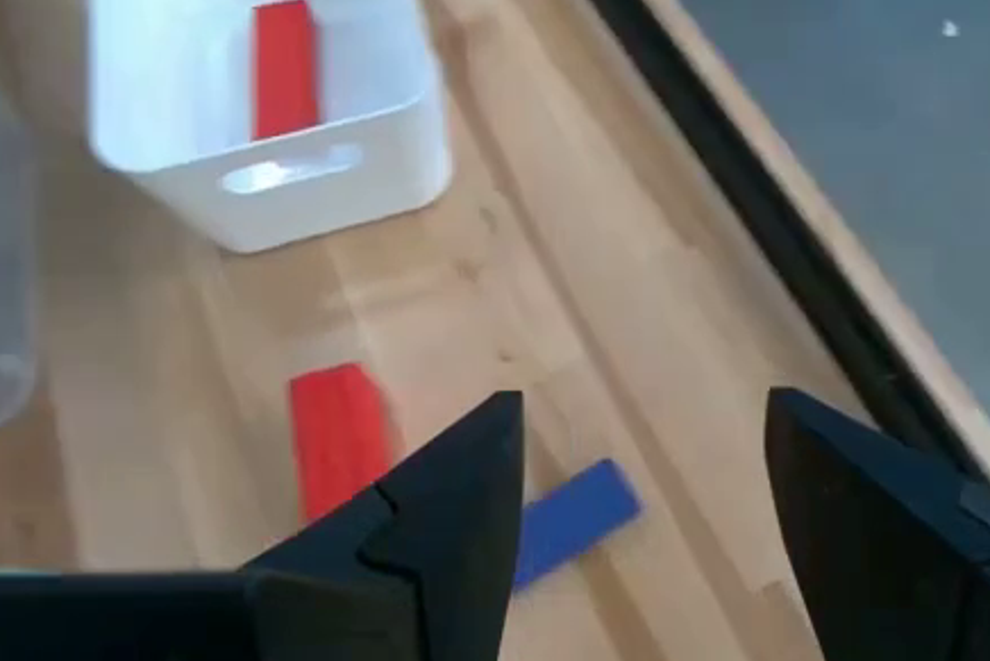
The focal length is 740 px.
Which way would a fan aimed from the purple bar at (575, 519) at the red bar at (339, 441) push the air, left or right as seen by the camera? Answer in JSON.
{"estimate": "left"}
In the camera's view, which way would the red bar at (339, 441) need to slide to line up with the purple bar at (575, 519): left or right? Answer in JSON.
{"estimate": "right"}
